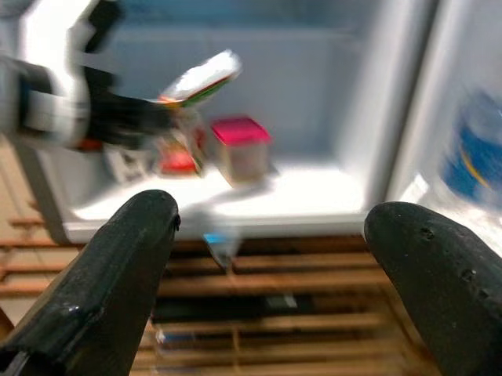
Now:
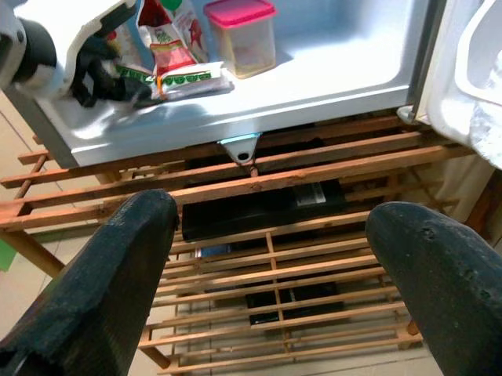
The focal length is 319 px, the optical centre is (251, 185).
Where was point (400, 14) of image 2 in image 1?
[370, 162]
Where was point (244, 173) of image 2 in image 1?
[222, 273]
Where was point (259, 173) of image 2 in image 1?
[236, 274]
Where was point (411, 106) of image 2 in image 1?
hidden
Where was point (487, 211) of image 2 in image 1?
hidden
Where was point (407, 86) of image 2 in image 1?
hidden
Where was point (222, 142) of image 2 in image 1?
[207, 241]
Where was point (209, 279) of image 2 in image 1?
[169, 373]
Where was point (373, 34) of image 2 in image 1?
[349, 168]
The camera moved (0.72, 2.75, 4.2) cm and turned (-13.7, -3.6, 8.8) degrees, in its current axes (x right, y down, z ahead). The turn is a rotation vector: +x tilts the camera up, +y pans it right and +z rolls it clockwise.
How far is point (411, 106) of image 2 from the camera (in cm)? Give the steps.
In image 1: hidden, so can't triangulate
Depth ≈ 33.0 cm
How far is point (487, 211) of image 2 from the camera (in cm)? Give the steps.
In image 1: hidden, so can't triangulate
Depth ≈ 42.5 cm
